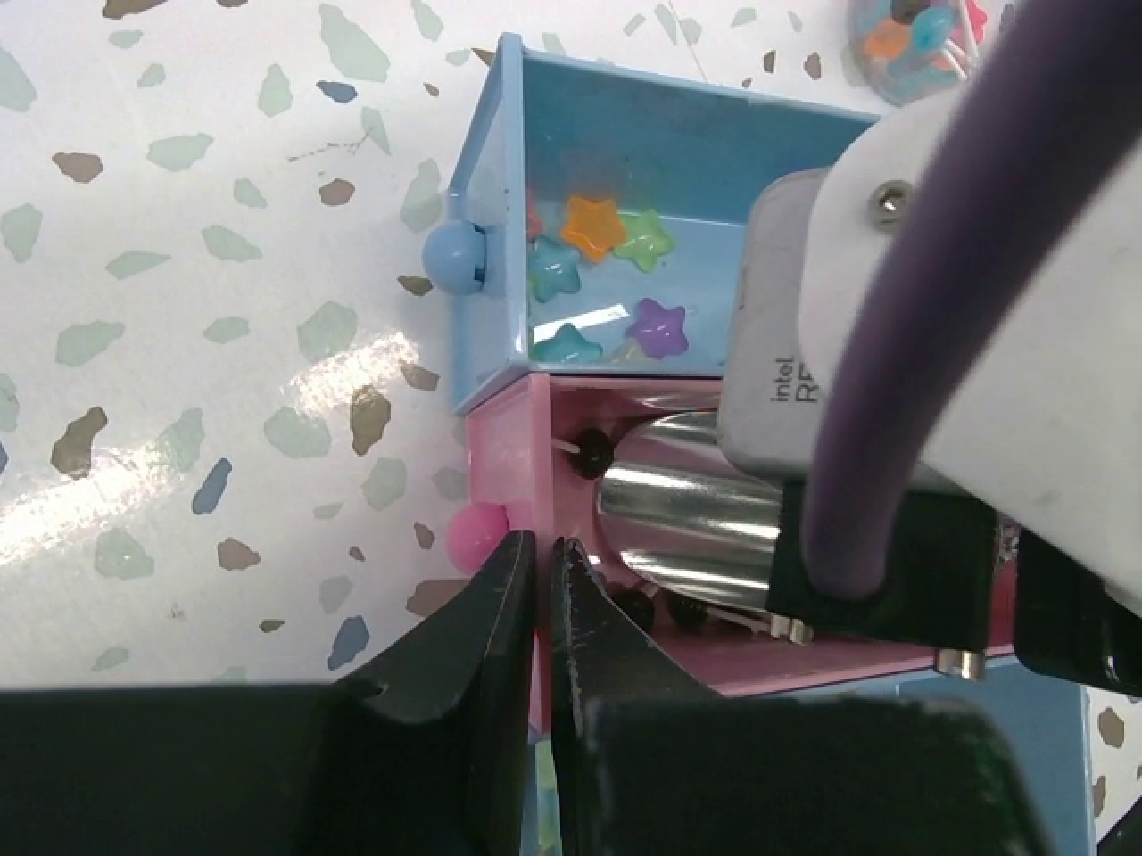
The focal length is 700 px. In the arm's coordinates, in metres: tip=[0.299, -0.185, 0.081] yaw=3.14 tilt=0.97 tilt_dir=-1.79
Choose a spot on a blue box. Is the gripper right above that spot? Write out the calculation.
Blue box: pixel (564, 129)
Going straight down, the gripper lands at: (483, 534)
Gap right in the image ≈ 0.013 m
Gap up in the image ≈ 0.113 m
Image right, in the arm's axes = (cos(yaw), sin(yaw)) = (cos(3.14), sin(3.14)) = (-1.000, 0.002)
Image up, in the arm's axes = (-sin(yaw), cos(yaw)) = (-0.002, -1.000)
Move = gap right × image right + gap up × image up = 0.013 × (-1.000, 0.002) + 0.113 × (-0.002, -1.000) = (-0.013, -0.113) m
Target = tip + move = (0.299, -0.185) + (-0.013, -0.113) = (0.286, -0.298) m
Length of the move = √((-0.013)² + (-0.113)²) = 0.114 m
Lined up (within 0.02 m)? 0.114 ≥ 0.02, so no
